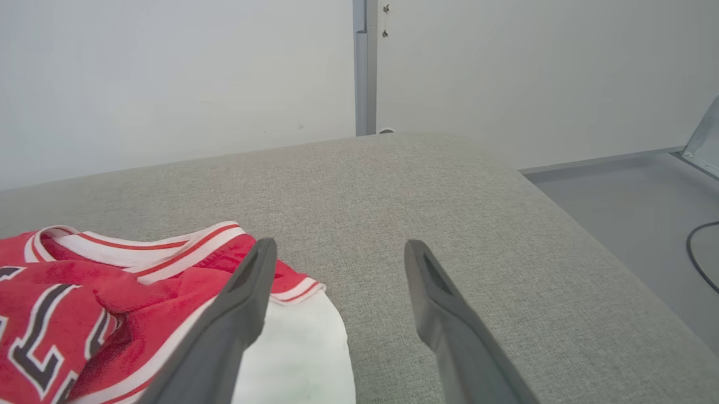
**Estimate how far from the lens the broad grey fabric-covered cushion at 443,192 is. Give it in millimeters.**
324 mm

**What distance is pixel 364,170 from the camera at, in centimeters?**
35.2 cm

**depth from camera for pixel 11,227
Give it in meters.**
0.277 m

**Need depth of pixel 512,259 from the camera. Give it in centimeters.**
25.7 cm

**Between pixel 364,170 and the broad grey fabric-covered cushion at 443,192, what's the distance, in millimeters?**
84 mm

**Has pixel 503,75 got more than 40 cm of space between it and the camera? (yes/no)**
Yes

